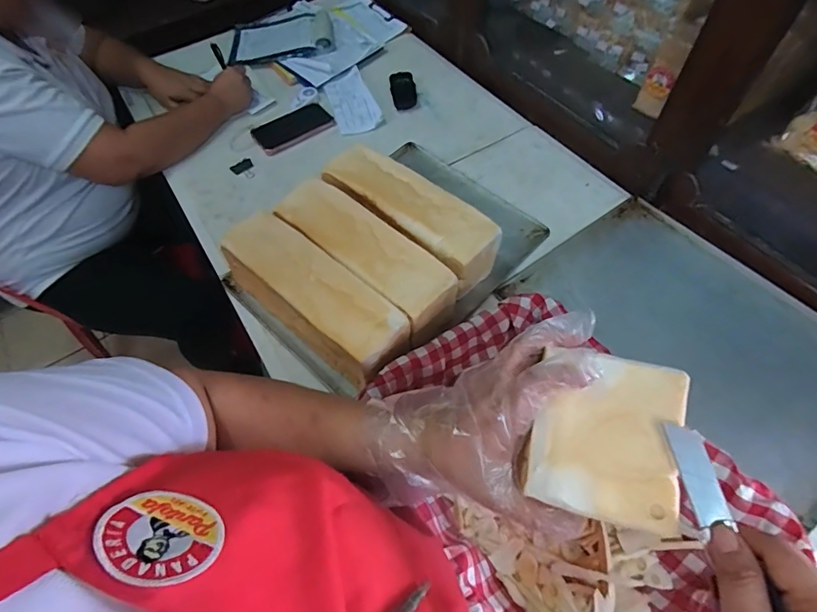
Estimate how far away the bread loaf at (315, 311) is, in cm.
64.8
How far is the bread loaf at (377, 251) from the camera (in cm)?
69.7
